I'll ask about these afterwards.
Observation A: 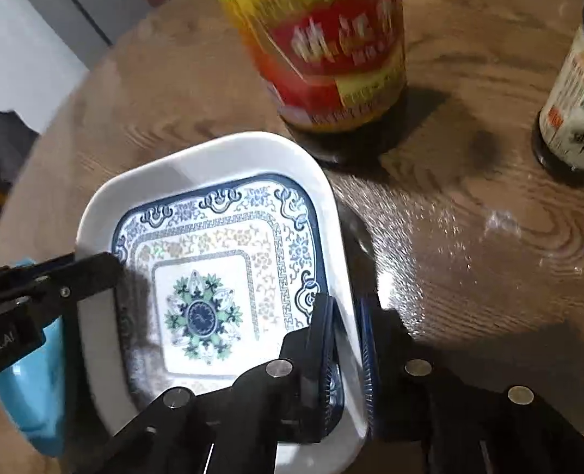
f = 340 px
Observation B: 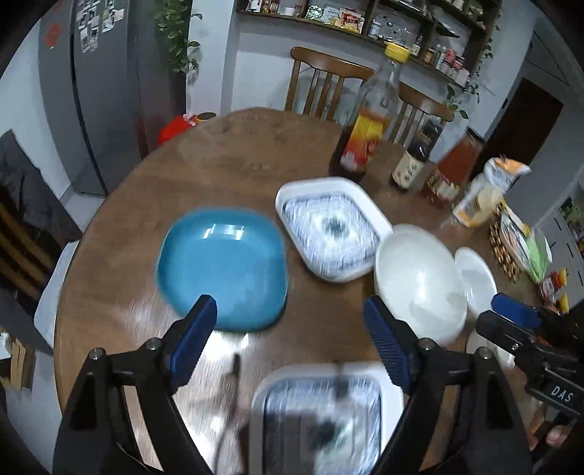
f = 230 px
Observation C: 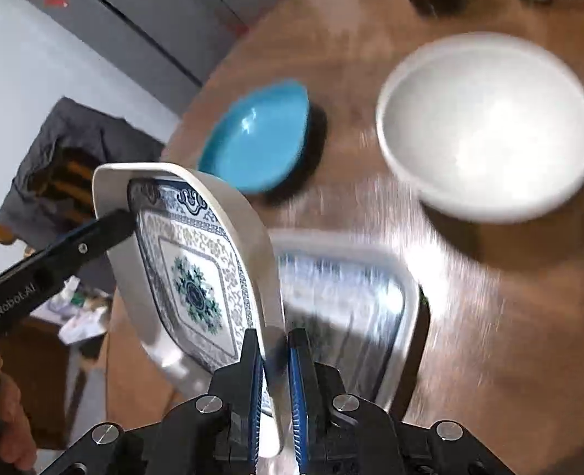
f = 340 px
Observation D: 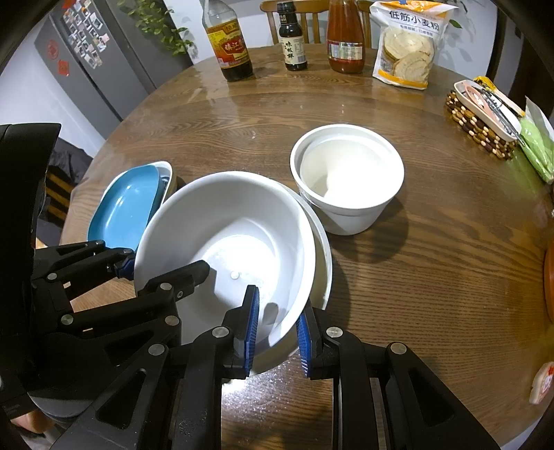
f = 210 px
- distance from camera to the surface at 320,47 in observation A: 9.3cm
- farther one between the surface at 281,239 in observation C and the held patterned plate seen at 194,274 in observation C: the surface at 281,239 in observation C
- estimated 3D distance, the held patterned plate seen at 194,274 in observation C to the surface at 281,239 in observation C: 11.7cm
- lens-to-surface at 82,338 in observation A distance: 14.5cm
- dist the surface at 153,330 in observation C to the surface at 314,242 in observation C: 13.9cm
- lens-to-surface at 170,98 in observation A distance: 23.4cm
